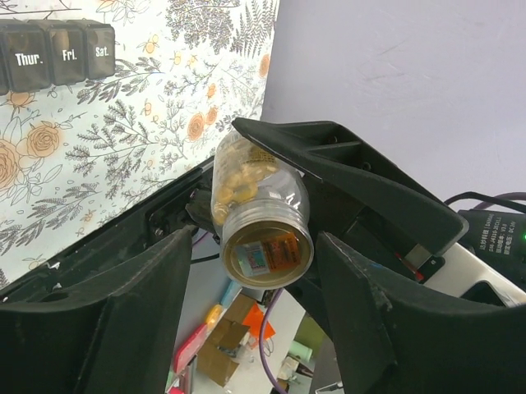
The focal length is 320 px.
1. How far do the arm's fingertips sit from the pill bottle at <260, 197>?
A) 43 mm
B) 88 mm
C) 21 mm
C
